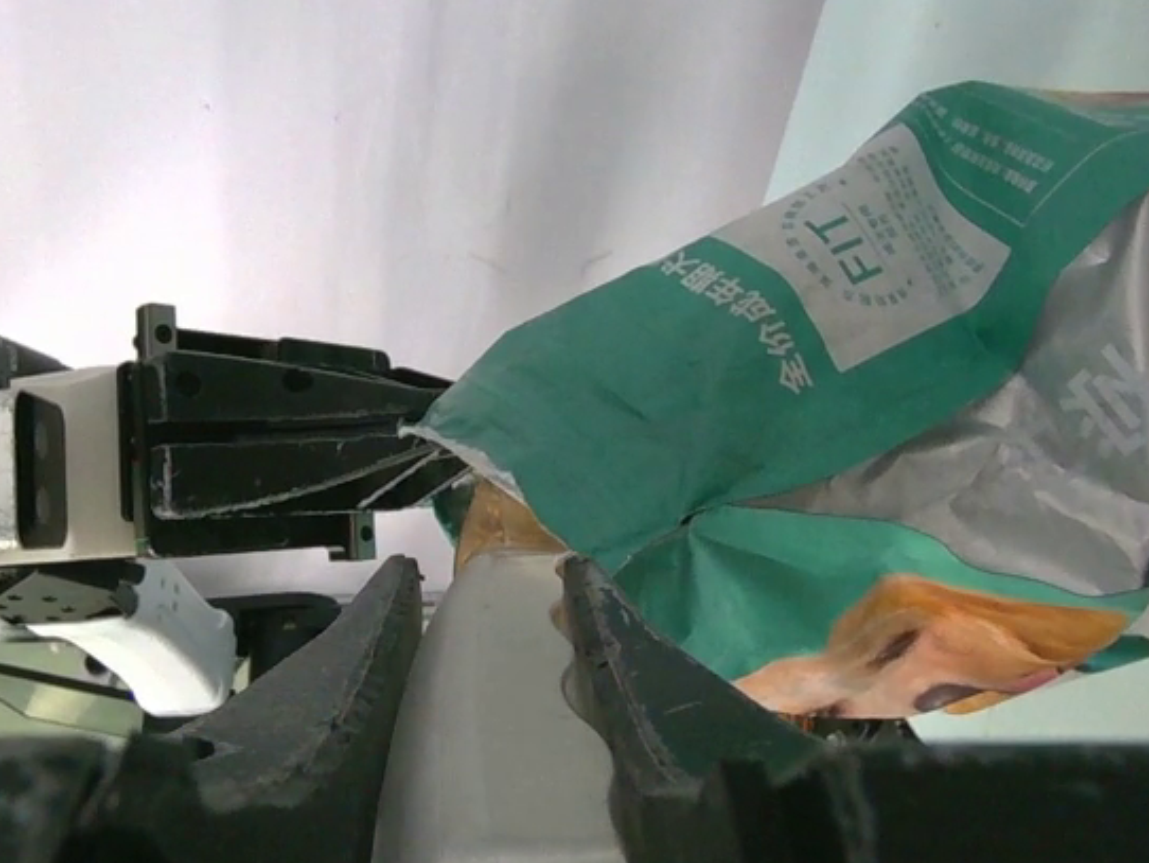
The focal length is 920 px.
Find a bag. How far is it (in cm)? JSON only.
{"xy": [948, 439], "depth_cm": 22.0}
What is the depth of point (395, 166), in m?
0.74
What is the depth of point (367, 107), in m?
0.71
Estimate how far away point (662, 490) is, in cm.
18.7
